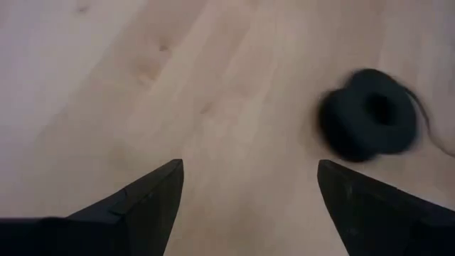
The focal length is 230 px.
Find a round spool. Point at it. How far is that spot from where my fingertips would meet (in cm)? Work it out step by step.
Where the fingertips would meet: pixel (250, 170), depth ≈ 11.0 cm
Round spool: pixel (386, 137), depth ≈ 18.2 cm
Forward = object depth − fingertip depth = 18.2 − 11.0 = 7.2 cm
Right of the fingertips ≈ 11.5 cm
Down from the fingertips ≈ -1.3 cm
Total distance = √(forward² + right² + down²) = √(7.2² + 11.5² + (-1.3)²) = 13.6 cm
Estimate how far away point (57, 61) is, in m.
0.161
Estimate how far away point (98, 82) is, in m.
0.162
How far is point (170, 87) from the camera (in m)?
0.170
